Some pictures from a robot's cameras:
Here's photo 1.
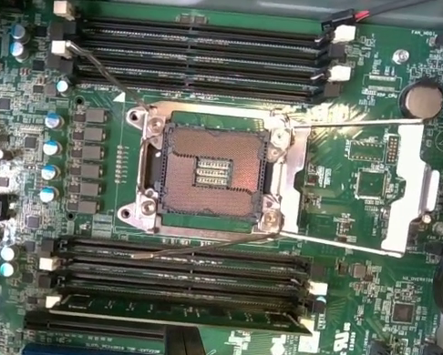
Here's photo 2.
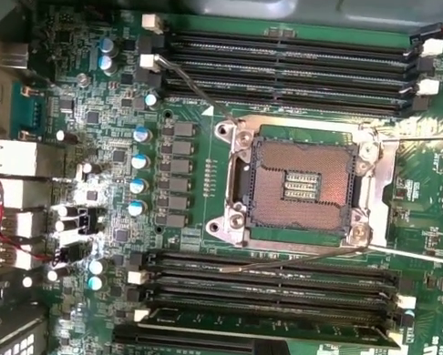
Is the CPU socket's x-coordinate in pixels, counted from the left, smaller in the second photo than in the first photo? no
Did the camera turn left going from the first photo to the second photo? yes
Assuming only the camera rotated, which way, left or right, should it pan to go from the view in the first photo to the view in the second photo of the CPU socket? left
